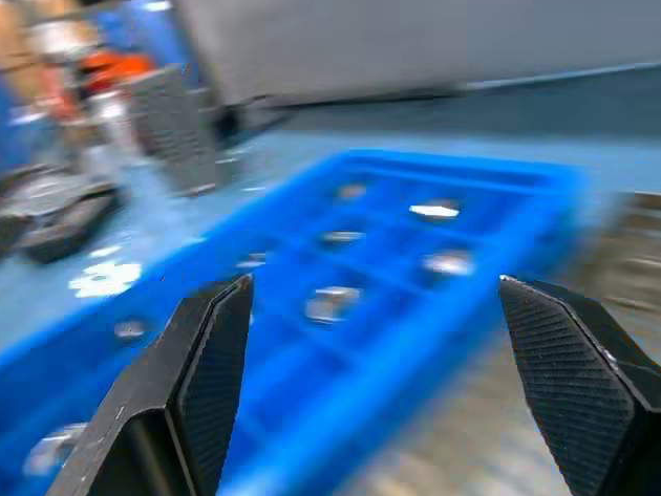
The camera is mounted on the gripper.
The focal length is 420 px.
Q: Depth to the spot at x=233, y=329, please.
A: 0.086 m
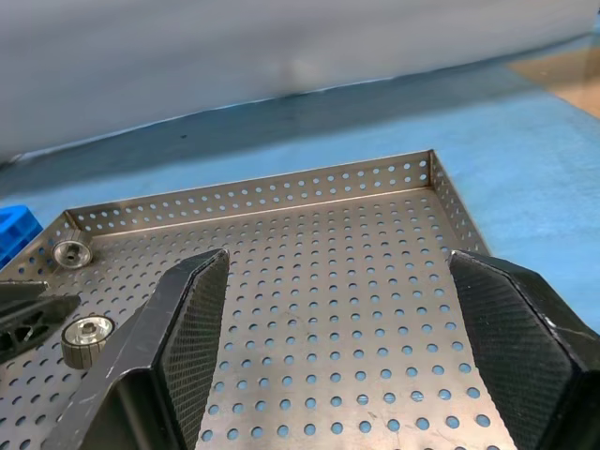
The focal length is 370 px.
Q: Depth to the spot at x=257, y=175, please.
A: 0.470 m
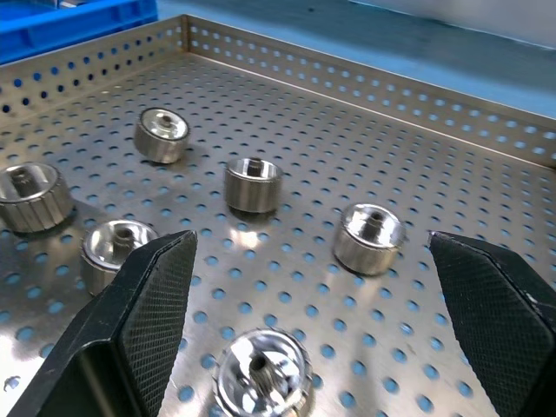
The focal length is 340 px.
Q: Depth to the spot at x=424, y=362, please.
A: 0.157 m
